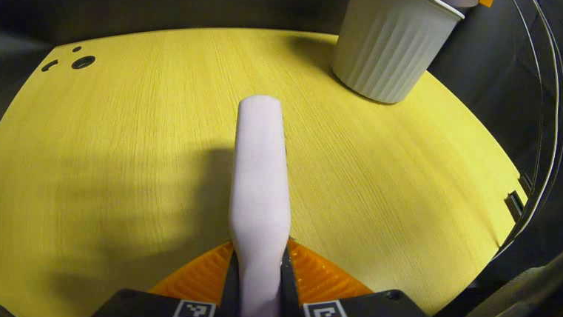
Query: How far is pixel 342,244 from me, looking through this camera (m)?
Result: That's 0.204 m.
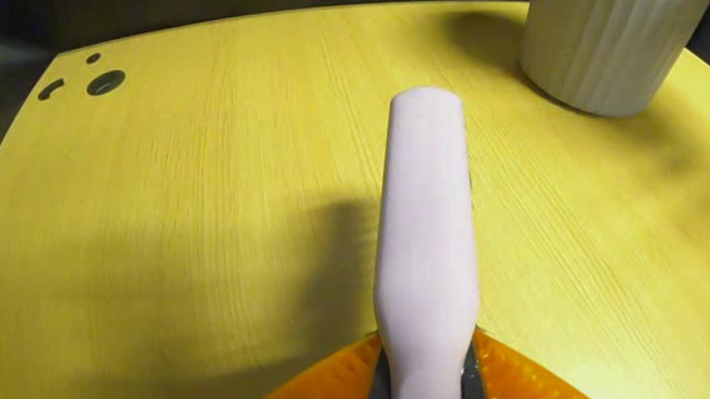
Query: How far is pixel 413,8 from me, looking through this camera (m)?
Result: That's 0.408 m.
